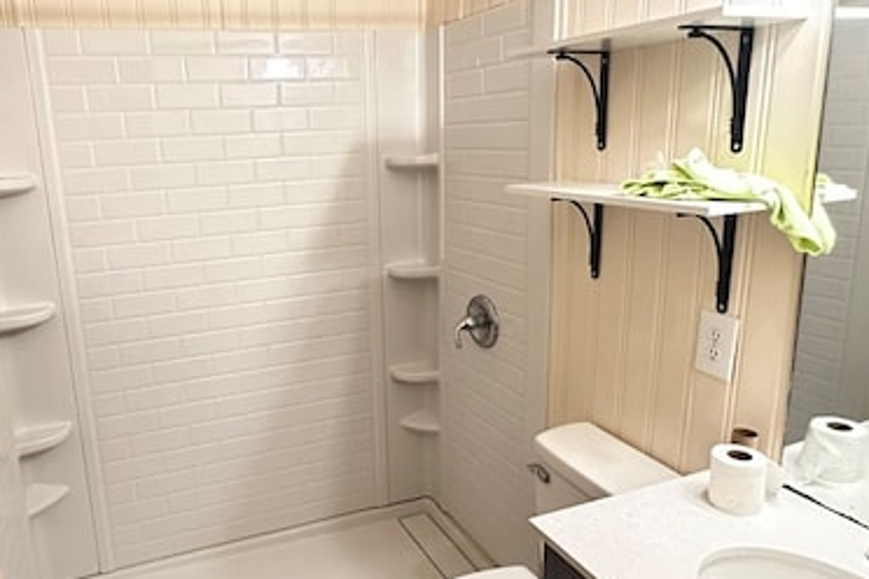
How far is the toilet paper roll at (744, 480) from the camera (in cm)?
119.2
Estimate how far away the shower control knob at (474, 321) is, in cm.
216.0
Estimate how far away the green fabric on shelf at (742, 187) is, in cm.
116.8
